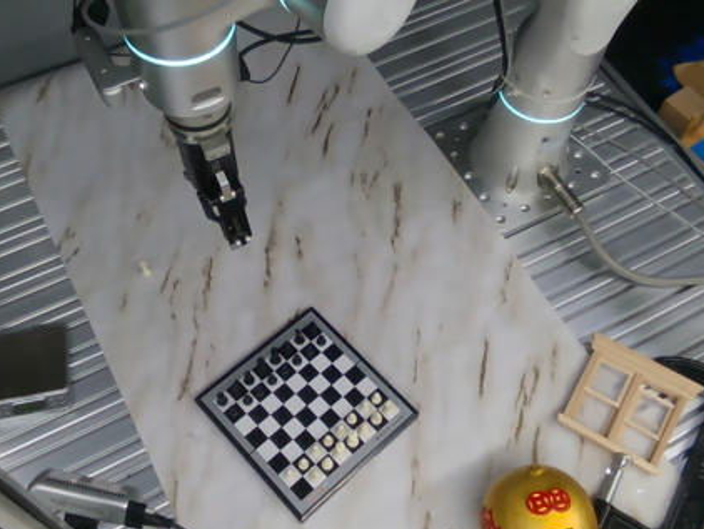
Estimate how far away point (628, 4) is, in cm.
92.1
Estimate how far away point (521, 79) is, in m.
1.04
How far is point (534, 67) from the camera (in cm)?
100.6
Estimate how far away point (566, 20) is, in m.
0.92
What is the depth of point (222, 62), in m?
0.71
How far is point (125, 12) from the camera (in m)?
0.64
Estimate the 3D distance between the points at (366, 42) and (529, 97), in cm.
47.1
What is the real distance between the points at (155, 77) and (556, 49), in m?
0.52
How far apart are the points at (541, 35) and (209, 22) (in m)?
0.49
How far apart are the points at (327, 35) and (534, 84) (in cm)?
47.6
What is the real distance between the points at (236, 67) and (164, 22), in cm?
11.1
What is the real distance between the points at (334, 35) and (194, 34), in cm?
12.2
